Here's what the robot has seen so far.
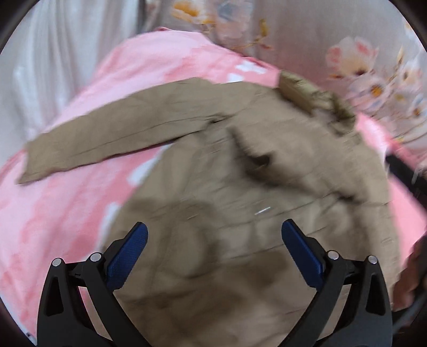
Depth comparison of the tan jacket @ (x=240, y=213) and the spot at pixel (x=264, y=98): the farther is the spot at pixel (x=264, y=98).
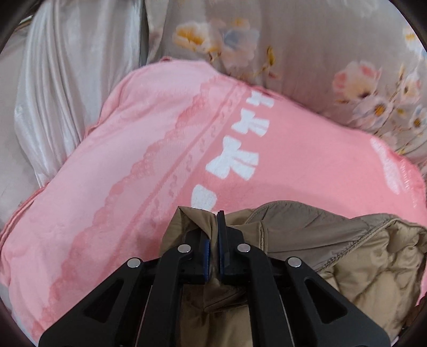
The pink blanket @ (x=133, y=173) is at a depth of twenty-seven centimetres.
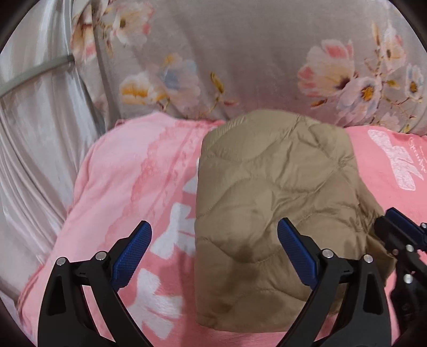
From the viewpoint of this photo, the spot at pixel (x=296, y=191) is seventeen centimetres away.
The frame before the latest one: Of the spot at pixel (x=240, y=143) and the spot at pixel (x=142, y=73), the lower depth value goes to the spot at pixel (x=240, y=143).
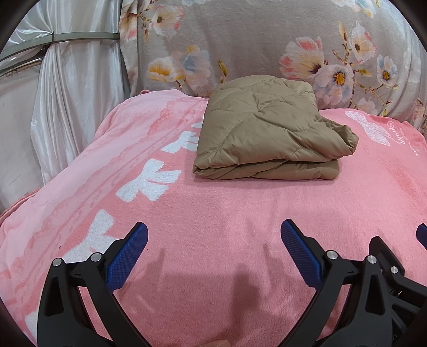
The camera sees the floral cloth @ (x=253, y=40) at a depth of forty-one centimetres.
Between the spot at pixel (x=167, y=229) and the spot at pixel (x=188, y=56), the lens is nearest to the spot at pixel (x=167, y=229).
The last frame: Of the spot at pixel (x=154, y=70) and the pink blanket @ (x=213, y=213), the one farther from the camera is the spot at pixel (x=154, y=70).
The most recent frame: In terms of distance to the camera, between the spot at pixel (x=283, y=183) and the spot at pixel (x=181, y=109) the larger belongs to the spot at pixel (x=181, y=109).
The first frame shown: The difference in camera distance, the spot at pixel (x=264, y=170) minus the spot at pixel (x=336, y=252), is thirteen centimetres.
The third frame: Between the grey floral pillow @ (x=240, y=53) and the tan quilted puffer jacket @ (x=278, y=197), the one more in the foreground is the tan quilted puffer jacket.
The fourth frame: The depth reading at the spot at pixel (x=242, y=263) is fourteen centimetres.
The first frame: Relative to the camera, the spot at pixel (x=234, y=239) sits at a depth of fifteen centimetres.
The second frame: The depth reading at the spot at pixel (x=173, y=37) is forty-one centimetres.
